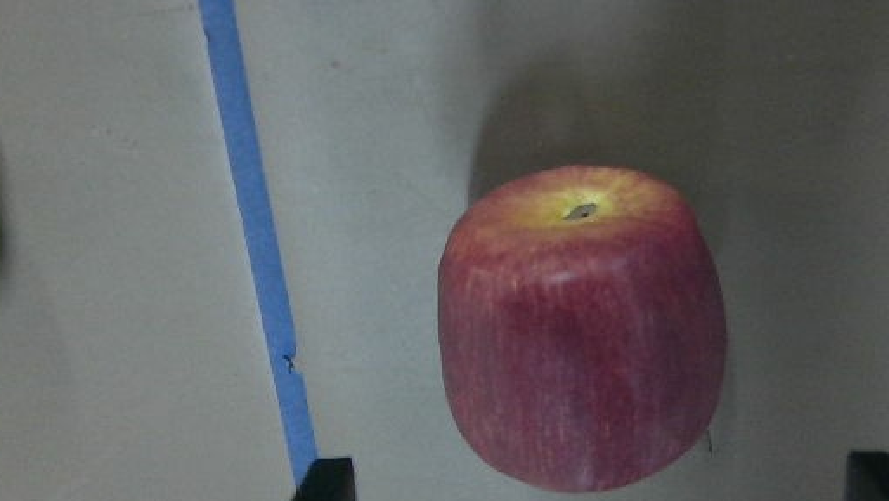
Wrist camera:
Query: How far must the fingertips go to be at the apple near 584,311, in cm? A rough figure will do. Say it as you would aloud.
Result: four centimetres
